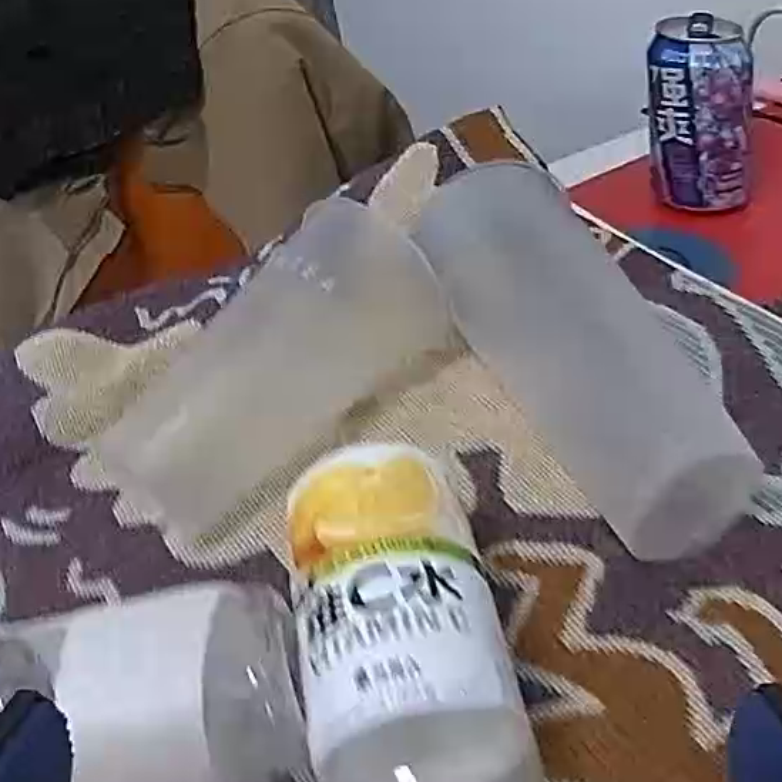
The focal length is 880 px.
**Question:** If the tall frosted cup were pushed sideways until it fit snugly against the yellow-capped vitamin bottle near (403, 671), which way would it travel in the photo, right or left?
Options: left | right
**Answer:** left

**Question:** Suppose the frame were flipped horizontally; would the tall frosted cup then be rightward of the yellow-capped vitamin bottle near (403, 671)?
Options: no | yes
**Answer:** no

